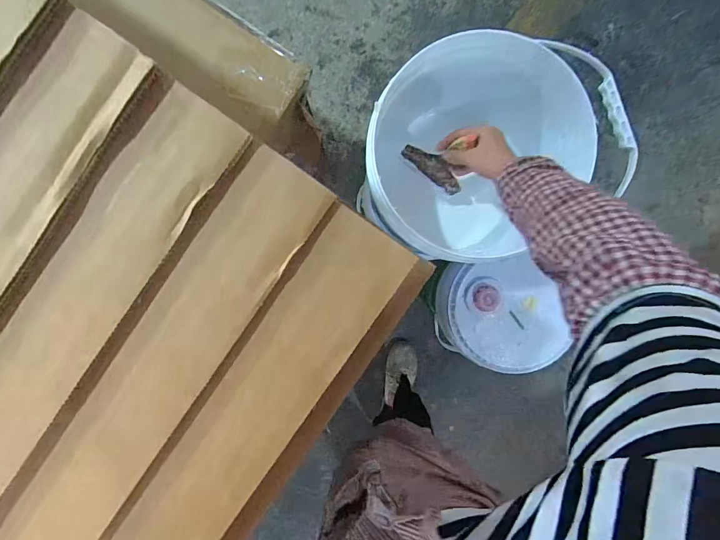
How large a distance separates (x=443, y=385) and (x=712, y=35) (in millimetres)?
1409

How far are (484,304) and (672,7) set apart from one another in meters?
1.227

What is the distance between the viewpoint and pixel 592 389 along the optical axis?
0.230 metres

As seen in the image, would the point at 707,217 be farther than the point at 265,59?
Yes

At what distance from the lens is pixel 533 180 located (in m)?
0.444

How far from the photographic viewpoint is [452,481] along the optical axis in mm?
491

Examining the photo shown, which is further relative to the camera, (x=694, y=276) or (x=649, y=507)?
(x=694, y=276)

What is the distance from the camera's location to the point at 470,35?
1.778 ft

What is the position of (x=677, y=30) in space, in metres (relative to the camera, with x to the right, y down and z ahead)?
(1.022, -0.770, 1.254)

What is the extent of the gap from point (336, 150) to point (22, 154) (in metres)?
1.228

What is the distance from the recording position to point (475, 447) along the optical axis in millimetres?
1249

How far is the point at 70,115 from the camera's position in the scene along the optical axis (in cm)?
12.8

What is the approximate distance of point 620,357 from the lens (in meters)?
0.229

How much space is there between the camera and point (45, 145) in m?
0.128

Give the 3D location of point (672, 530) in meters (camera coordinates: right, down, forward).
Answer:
(0.108, 0.090, 0.134)

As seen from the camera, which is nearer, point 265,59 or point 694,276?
point 694,276

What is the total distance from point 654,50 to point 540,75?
3.755 ft

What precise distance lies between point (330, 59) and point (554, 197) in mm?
1122

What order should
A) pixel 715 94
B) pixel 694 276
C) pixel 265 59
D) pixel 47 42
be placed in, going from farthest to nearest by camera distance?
pixel 715 94 → pixel 265 59 → pixel 694 276 → pixel 47 42

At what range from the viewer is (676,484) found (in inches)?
5.60

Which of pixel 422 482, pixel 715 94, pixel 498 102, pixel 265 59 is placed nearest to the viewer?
pixel 422 482

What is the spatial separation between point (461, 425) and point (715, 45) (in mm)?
1467

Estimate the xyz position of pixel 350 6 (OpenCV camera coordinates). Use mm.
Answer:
(-30, -879, 1299)
